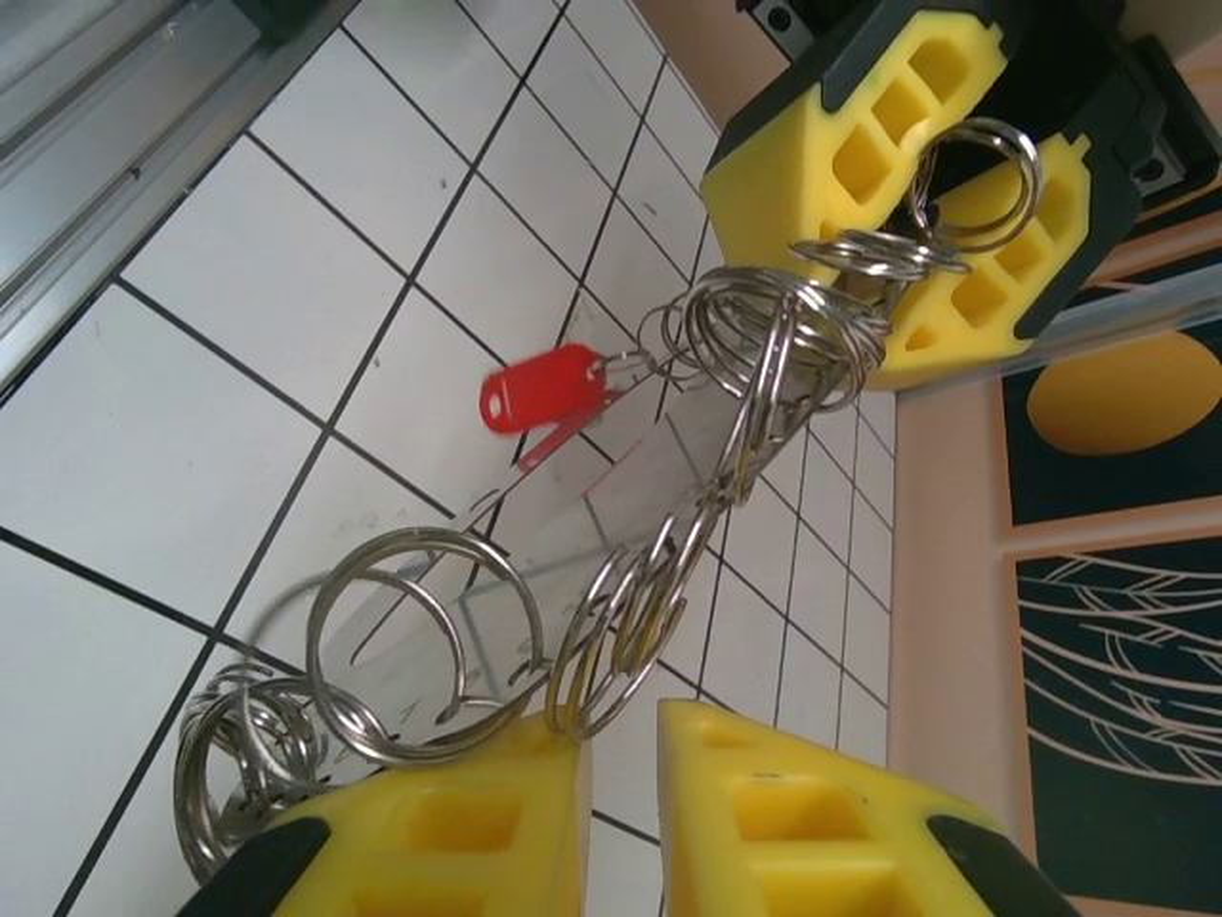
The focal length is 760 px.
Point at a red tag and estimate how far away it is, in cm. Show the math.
Position in the image: (548, 386)
Edge pixels: (530, 360), (554, 420)
Size in the image = √((554 - 530)² + (420 - 360)²) = 65 px
Actual size ≈ 3.8 cm
Distance = focal length × actual size / size in the image = 760 × 3.8 / 65 = 44.4 cm
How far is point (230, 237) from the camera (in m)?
0.321
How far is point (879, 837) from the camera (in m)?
0.061
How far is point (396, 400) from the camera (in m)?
0.368
